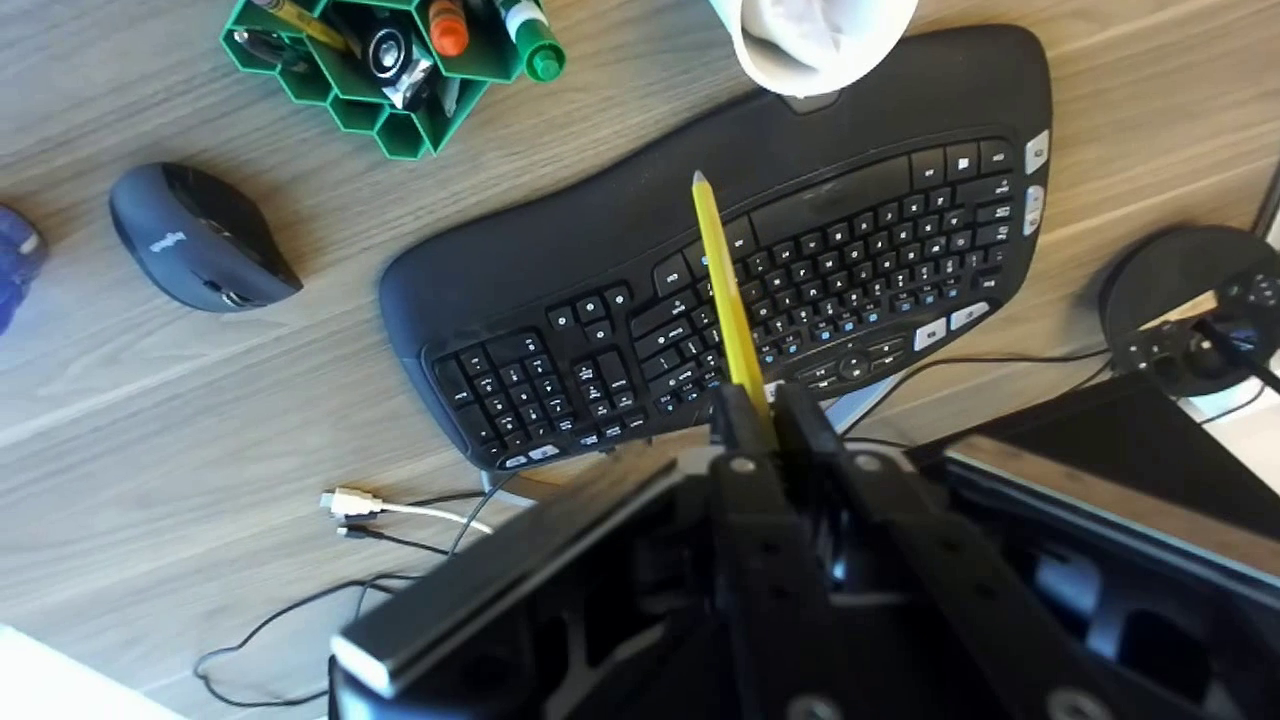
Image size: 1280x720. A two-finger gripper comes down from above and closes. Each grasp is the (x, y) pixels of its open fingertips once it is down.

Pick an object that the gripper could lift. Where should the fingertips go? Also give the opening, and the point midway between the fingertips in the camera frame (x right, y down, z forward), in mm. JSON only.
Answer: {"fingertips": [[107, 221], [286, 237]], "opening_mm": 90, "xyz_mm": [-252, -75, 423]}

